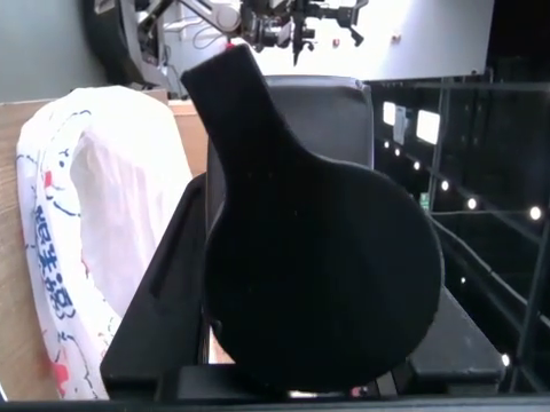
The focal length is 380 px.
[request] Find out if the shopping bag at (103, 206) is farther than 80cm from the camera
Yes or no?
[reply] no
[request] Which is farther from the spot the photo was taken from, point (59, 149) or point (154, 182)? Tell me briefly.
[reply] Comparing point (154, 182) and point (59, 149), the more distant object is point (154, 182).
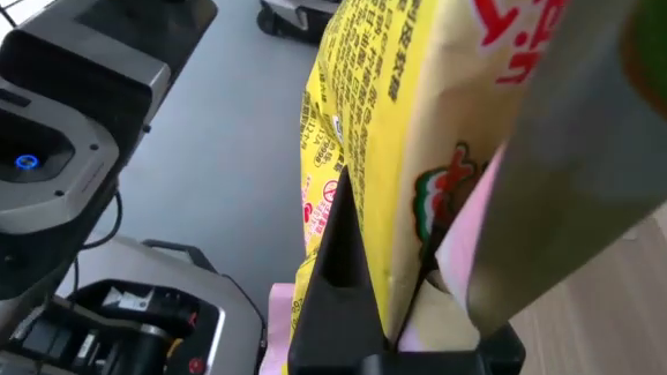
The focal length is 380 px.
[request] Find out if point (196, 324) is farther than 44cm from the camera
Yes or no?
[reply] yes
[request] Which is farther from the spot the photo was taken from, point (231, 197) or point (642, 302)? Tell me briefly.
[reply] Comparing point (642, 302) and point (231, 197), the more distant object is point (231, 197).
